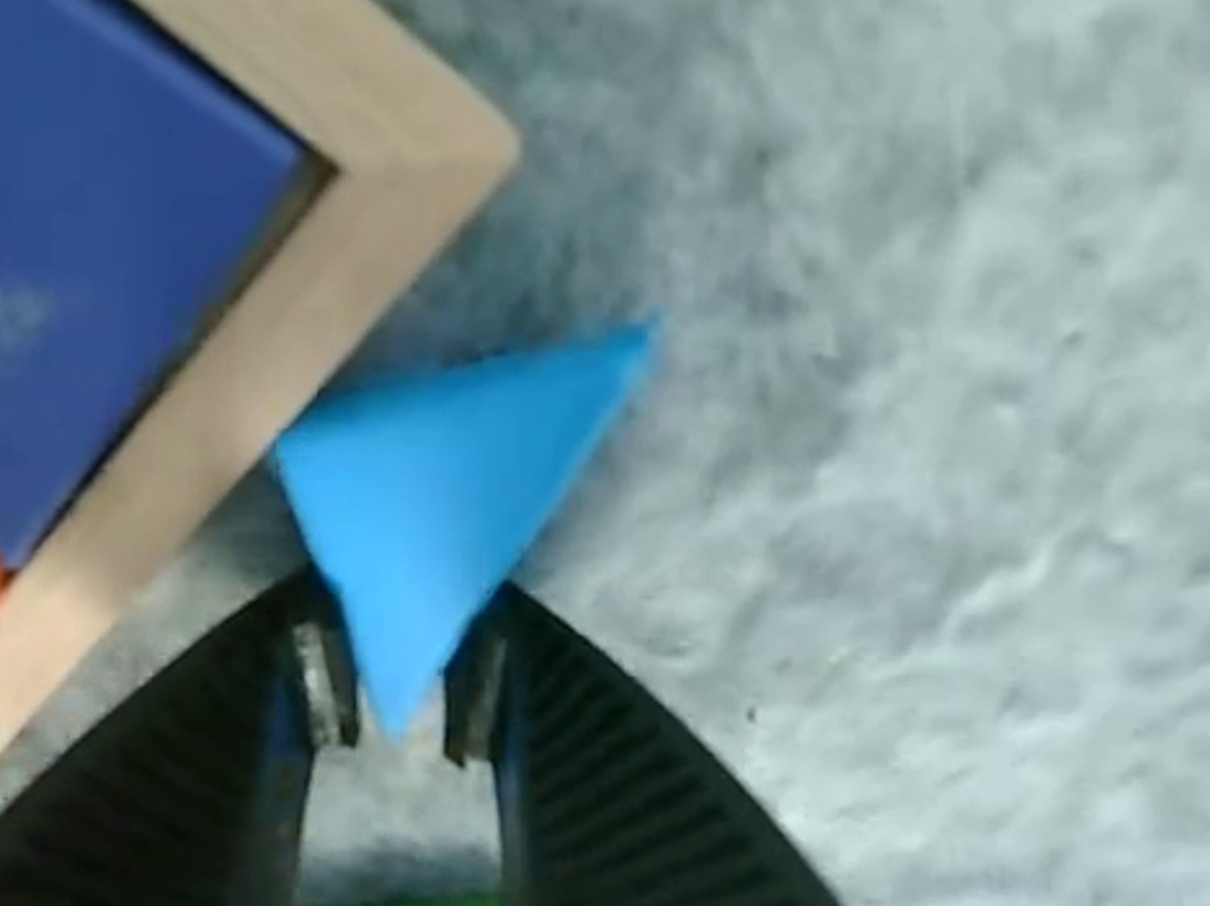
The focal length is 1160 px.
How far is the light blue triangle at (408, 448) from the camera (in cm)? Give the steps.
True span ≈ 2.2 cm
Edge pixels: (333, 396), (535, 535)
Span in pixels = √((535 − 333)² + (535 − 396)²) = 245 px
Depth = focal length × true span / span in pixels = 1160 × 2.2 / 245 = 10.4 cm
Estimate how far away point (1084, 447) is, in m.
0.109
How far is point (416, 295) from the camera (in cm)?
10.4
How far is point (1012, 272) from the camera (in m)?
0.102
